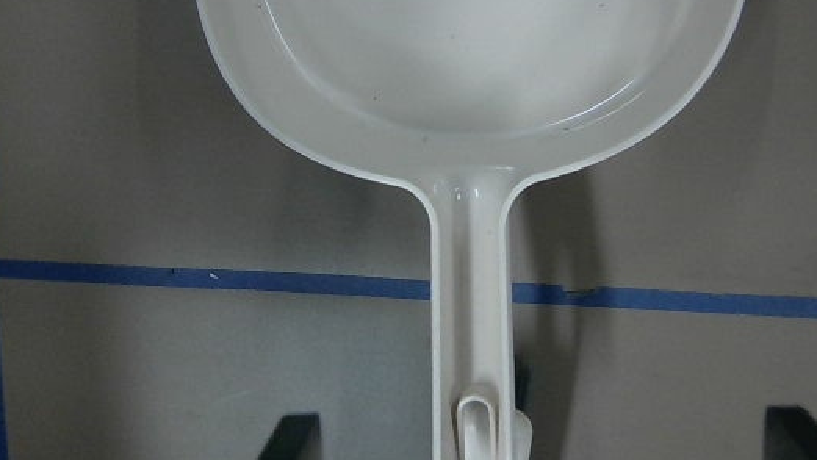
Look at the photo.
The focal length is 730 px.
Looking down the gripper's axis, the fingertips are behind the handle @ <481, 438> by 4.0 inches.
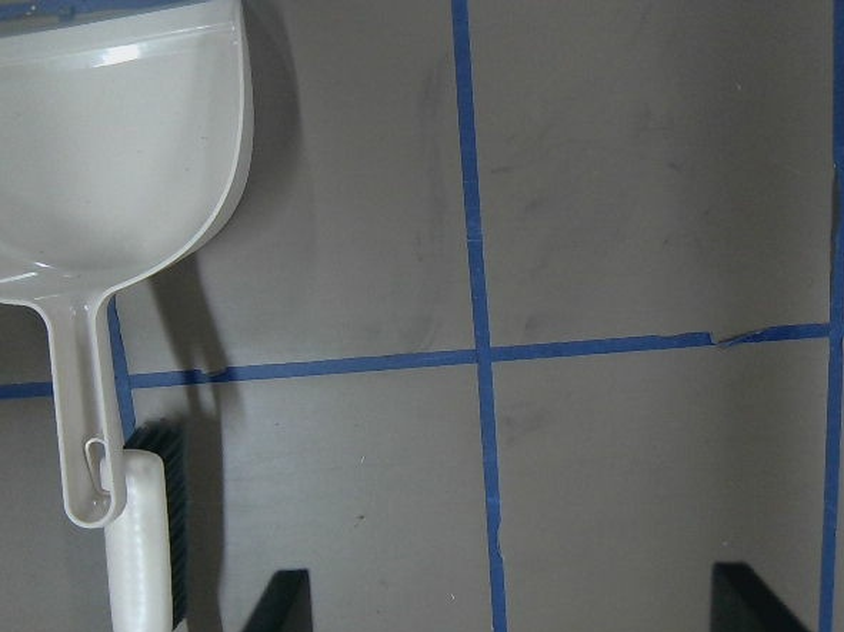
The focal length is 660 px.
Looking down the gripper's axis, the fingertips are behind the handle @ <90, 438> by 7.9 inches.
